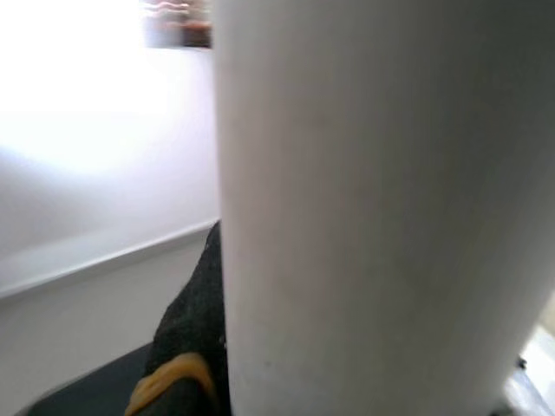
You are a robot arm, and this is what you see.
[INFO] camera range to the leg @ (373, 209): 0.045m.
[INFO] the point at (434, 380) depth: 0.059m.
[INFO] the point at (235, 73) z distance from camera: 0.047m.
